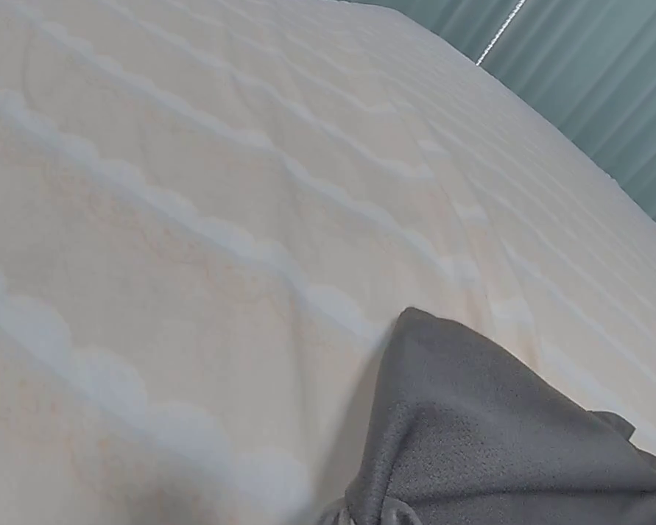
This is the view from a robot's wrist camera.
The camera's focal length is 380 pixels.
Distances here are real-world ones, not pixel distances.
The straight-line distance between pixel 291,334 and pixel 195,332 is 34 mm.
The camera's distance to pixel 372,289 is greater than its distance to pixel 195,332 by 51 mm.
From the viewpoint of this photo, pixel 530,133 is 689 mm away.
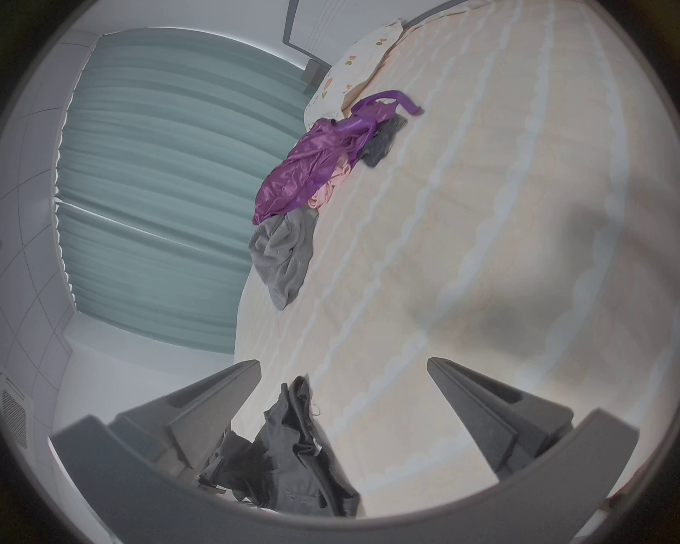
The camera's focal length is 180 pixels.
The straight-line distance between pixel 287,232 and pixel 197,342 is 2653 mm.
From the viewpoint of this photo, pixel 197,342 is 2004 mm away.
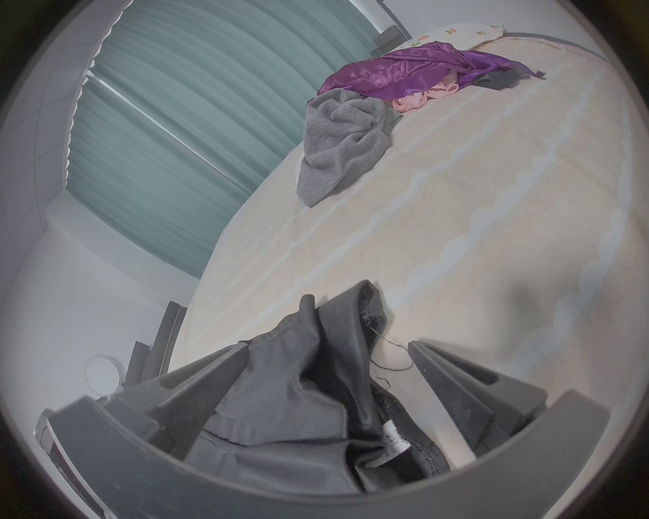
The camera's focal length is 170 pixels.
The straight-line distance between pixel 192,356 and pixel 465,211 is 633 mm.
From the viewpoint of this photo, pixel 172,201 is 1378 mm away.
